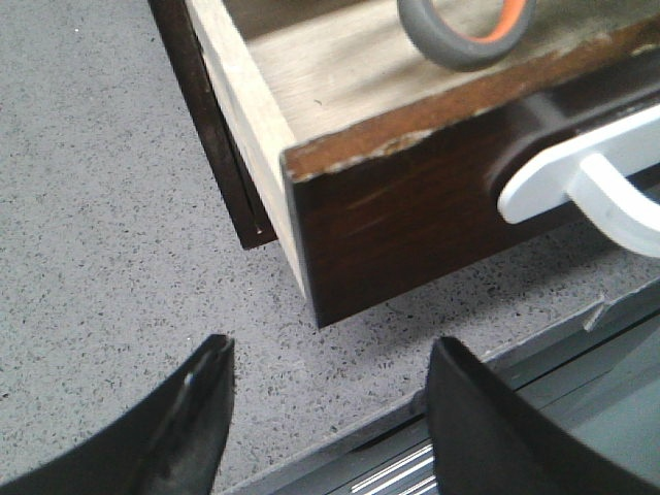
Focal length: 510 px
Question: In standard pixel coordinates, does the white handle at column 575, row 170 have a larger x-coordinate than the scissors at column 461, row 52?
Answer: Yes

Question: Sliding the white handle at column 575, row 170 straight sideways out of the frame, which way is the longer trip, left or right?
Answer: Left

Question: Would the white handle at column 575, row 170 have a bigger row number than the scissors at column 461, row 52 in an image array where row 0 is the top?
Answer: Yes

